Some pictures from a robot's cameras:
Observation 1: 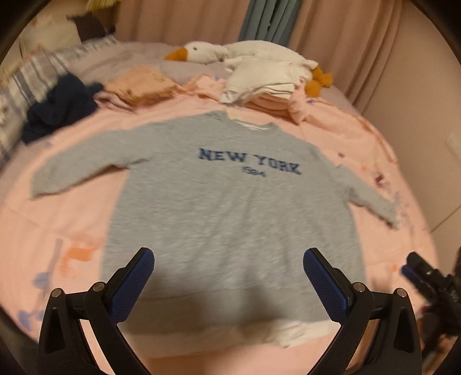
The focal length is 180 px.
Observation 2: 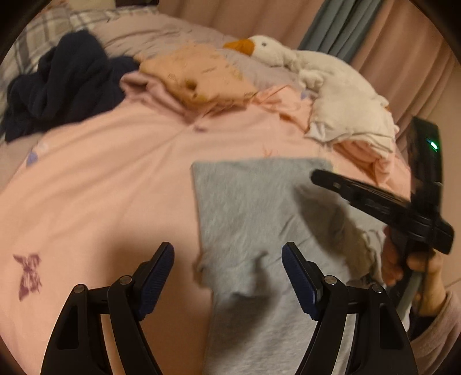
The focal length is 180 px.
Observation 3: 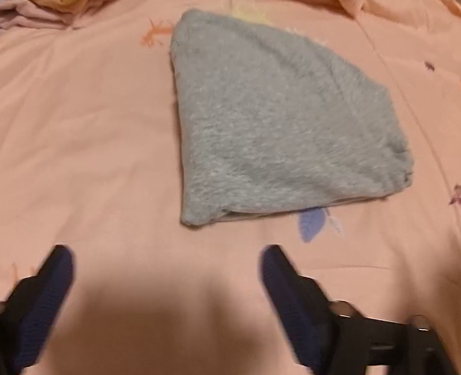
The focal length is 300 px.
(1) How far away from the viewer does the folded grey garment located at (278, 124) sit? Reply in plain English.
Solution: Depth: 24.6 centimeters.
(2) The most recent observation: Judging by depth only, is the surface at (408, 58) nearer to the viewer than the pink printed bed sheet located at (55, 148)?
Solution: no
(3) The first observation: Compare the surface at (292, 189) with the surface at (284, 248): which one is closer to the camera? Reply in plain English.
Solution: The surface at (284, 248), it seems.
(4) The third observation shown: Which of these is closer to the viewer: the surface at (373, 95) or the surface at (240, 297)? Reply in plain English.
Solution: Should be the surface at (240, 297).
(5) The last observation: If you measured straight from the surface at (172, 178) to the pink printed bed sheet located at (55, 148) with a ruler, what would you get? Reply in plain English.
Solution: I'd say 11.6 centimeters.
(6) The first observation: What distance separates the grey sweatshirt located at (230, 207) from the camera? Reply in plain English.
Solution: Estimated at 26.4 centimeters.
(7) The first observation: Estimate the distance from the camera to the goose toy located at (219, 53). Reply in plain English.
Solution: Roughly 70.0 centimeters.
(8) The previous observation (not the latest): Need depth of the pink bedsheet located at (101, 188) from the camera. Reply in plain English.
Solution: About 15.2 centimeters.
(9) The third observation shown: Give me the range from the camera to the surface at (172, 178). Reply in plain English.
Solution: About 24.4 centimeters.
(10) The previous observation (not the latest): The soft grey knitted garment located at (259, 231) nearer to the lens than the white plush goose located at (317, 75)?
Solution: yes
